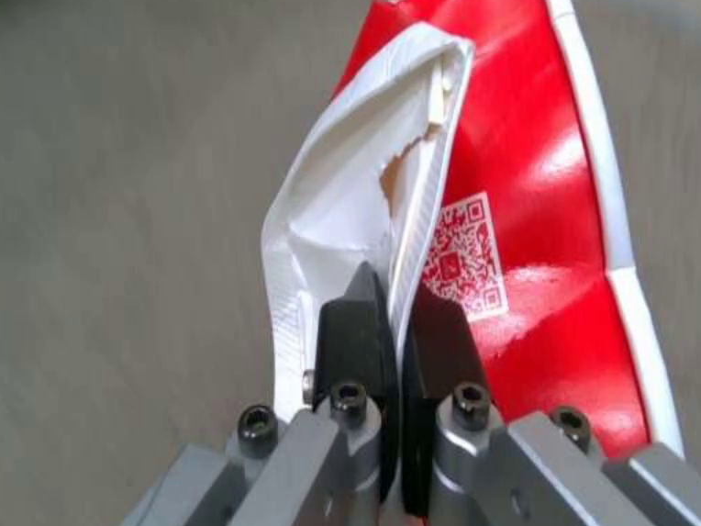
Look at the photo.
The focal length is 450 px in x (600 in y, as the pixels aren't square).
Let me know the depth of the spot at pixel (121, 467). Looks like 253 mm.
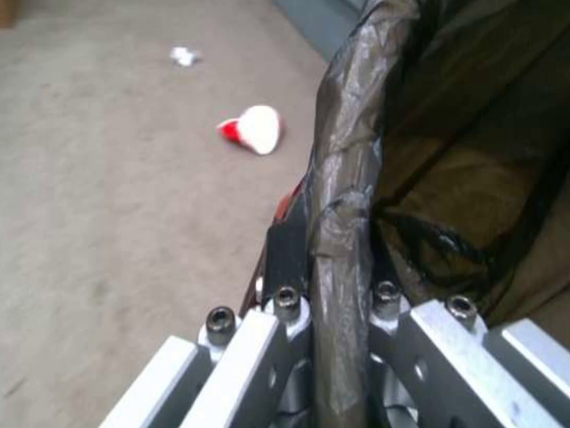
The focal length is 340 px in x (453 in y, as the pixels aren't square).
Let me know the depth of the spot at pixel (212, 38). Looks like 1136 mm.
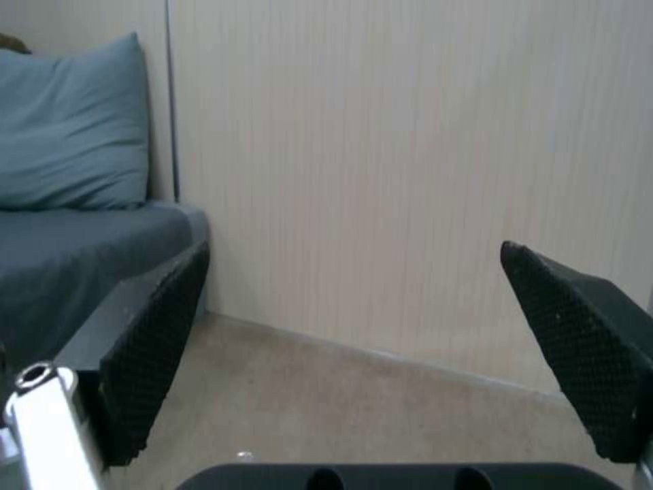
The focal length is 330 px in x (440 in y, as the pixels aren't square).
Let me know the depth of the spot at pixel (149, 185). Looks like 1165 mm.
